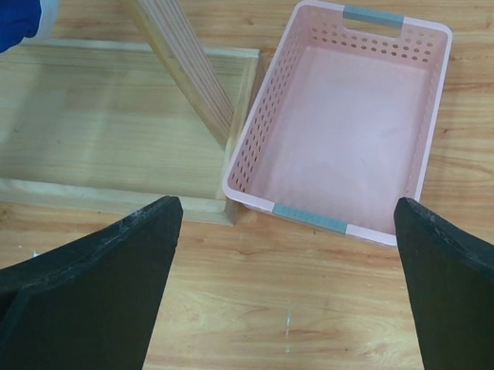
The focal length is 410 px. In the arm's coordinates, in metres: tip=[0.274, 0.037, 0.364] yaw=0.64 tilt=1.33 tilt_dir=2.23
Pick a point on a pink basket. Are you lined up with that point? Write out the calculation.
Pink basket: at (331, 156)
Spot straight below the gripper: (321, 310)
Gap right in the picture: about 0.017 m
Gap up in the picture: about 0.193 m
Picture right, in the arm's axes = (cos(yaw), sin(yaw)) = (cos(0.64), sin(0.64)) = (0.802, 0.597)
Picture up, in the arm's axes = (-sin(yaw), cos(yaw)) = (-0.597, 0.802)
Move = gap right * picture right + gap up * picture up = 0.017 * (0.802, 0.597) + 0.193 * (-0.597, 0.802) = (-0.102, 0.165) m
Goal = tip + move = (0.274, 0.037) + (-0.102, 0.165) = (0.172, 0.202) m
Distance to move = sqrt((-0.102)^2 + 0.165^2) = 0.194 m
Lined up (within 0.02 m)? 0.194 >= 0.02, so no
